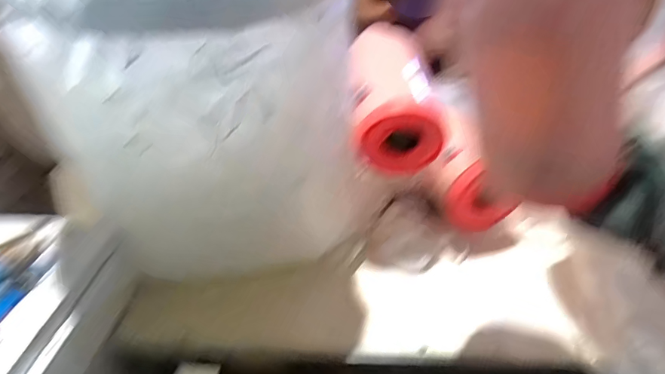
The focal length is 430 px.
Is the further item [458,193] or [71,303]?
[458,193]

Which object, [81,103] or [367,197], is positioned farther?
[367,197]

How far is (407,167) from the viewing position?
27.78 inches

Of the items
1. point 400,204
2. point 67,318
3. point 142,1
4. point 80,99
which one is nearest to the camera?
point 142,1

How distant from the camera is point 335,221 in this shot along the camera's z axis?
2.198 feet

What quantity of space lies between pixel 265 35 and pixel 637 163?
1.174 ft

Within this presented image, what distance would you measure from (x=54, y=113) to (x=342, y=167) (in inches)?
14.02

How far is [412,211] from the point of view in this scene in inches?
30.60

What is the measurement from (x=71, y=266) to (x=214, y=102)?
0.302m

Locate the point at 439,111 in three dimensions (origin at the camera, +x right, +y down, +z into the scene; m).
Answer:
(0.155, -0.109, 0.633)

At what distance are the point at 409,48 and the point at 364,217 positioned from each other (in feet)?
1.033

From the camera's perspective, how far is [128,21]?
0.354 m

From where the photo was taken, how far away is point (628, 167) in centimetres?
40.1

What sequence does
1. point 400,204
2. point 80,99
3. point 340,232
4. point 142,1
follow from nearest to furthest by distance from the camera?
point 142,1
point 80,99
point 340,232
point 400,204

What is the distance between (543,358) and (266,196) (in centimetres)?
42.3

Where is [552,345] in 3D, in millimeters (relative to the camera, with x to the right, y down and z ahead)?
(295, 213, 583)

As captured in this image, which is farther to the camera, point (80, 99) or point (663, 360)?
point (663, 360)

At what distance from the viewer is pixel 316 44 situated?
1.485 feet

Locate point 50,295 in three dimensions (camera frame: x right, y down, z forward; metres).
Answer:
(-0.324, 0.124, 0.498)

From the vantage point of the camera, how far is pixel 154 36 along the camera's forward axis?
36.2 cm

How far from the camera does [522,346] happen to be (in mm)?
583

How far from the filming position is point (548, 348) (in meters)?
0.580

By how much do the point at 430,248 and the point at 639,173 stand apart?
0.408 metres
